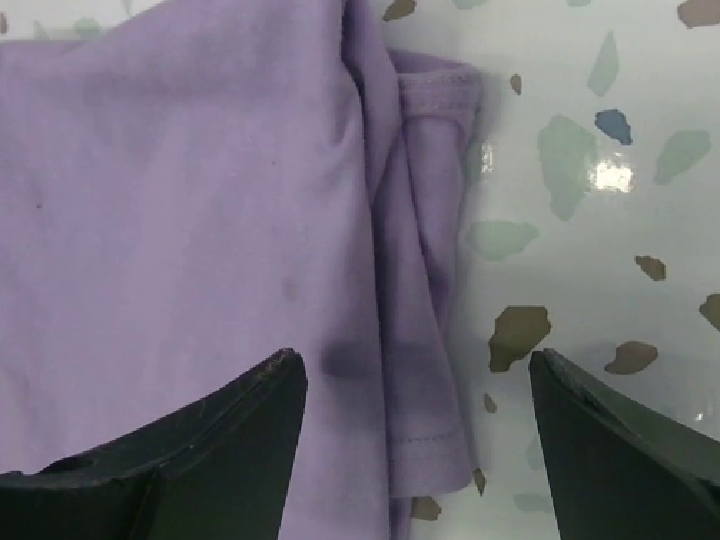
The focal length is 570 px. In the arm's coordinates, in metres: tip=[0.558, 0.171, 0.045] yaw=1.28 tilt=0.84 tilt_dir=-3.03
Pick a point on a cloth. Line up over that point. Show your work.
Cloth: pixel (213, 185)
Spot straight below the gripper: (433, 351)
Gap right in the image ≈ -0.068 m
Gap up in the image ≈ 0.049 m
Image right, in the arm's axes = (cos(yaw), sin(yaw)) = (cos(1.28), sin(1.28)) = (0.287, 0.958)
Image up, in the arm's axes = (-sin(yaw), cos(yaw)) = (-0.958, 0.287)
Move = gap right * image right + gap up * image up = -0.068 * (0.287, 0.958) + 0.049 * (-0.958, 0.287) = (-0.066, -0.051) m
Target = tip + move = (0.558, 0.171) + (-0.066, -0.051) = (0.492, 0.120) m
Distance to move = sqrt((-0.066)^2 + (-0.051)^2) = 0.083 m
Lined up to begin with (within 0.02 m)? 0.083 >= 0.02, so no
